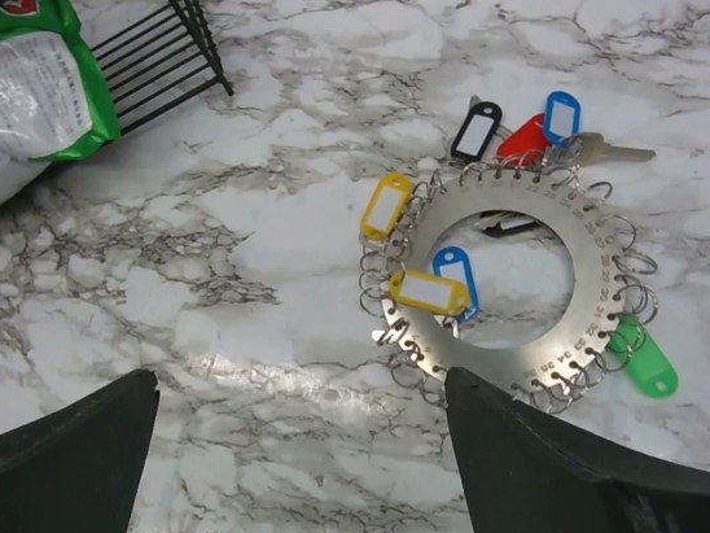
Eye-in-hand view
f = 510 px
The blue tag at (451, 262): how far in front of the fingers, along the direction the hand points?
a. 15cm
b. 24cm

a

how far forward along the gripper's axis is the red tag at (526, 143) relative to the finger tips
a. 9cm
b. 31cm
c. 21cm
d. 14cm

c

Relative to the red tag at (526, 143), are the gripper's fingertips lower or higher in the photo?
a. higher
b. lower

b

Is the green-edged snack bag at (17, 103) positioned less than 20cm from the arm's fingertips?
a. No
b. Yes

a

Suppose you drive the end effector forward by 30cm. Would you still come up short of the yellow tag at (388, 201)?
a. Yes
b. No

b

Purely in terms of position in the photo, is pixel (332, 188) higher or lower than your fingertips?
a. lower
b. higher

b

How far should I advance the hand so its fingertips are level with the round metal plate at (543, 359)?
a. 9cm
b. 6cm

a

